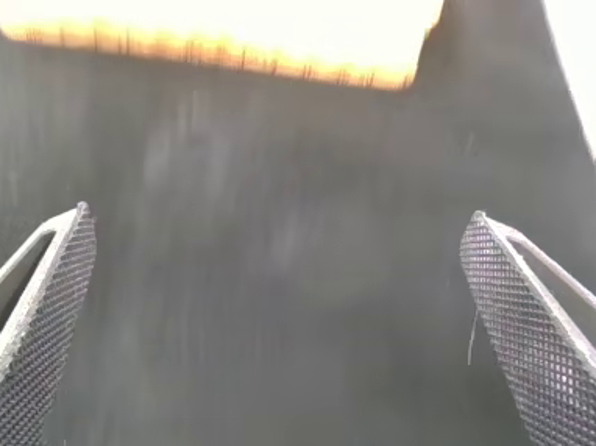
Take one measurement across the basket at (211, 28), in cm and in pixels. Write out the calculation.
True size: about 38.4 cm
Opposite edges: (2, 28), (429, 28)
Size in pixels = 429 - 2 = 427 px
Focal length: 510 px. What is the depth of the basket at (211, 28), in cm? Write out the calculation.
Distance from the camera = focal length * true size / size in pixels = 510 * 38.4 / 427 = 45.9 cm
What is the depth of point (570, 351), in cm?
9.0
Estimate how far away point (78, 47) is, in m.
0.47
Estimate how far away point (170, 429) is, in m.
0.30
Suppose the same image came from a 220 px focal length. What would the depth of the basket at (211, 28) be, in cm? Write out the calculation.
Distance from the camera = focal length * true size / size in pixels = 220 * 38.4 / 427 = 19.8 cm
